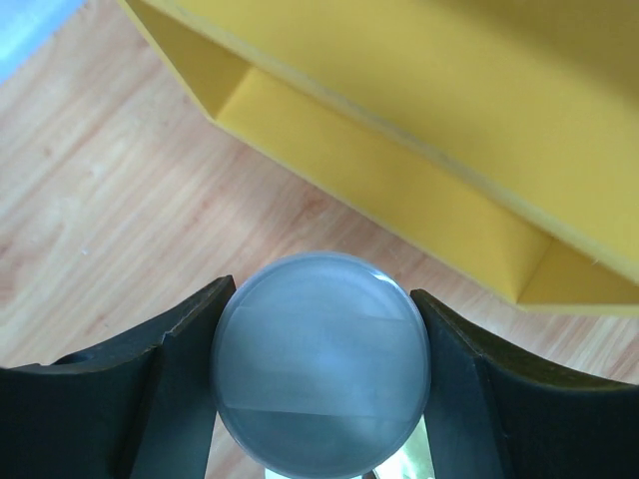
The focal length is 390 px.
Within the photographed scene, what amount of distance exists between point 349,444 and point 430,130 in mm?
132

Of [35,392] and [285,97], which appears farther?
[285,97]

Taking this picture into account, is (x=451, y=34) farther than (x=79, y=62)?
No

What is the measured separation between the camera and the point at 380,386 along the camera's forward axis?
0.11 metres

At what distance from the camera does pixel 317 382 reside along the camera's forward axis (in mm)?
108

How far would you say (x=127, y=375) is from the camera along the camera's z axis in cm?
6.6

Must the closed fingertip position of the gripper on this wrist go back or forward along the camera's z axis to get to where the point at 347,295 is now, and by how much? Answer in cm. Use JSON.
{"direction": "back", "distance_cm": 3.4}

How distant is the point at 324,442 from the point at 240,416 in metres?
0.03

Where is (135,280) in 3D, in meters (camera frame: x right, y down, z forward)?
(-0.180, 0.036, 0.367)

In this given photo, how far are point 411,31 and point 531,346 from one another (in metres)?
0.28

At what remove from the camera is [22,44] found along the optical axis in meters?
0.42

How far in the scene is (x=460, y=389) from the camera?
0.09m

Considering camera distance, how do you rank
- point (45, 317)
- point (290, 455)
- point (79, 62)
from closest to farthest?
point (290, 455), point (45, 317), point (79, 62)

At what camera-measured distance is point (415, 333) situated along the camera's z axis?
0.11m

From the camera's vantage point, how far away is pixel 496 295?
1.122ft

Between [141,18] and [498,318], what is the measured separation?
35.3 cm

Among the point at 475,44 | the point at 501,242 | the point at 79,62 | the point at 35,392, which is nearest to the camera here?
the point at 35,392

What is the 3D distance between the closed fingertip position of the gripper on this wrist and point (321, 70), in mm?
105

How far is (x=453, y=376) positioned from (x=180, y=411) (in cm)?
6.5

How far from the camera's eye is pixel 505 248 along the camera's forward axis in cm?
33.9

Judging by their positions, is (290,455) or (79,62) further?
(79,62)

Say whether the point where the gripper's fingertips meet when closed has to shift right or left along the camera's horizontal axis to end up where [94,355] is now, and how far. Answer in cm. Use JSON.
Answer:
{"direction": "left", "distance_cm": 4.4}

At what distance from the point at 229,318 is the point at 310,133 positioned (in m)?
0.28

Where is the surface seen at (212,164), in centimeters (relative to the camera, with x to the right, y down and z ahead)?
(-11.1, -7.7, 38.0)

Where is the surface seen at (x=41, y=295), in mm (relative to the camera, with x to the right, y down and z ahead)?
(-273, 51, 370)

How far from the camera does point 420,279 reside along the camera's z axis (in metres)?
0.35

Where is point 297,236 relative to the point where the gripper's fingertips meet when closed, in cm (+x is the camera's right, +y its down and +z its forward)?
(-2.6, -2.5, 21.5)
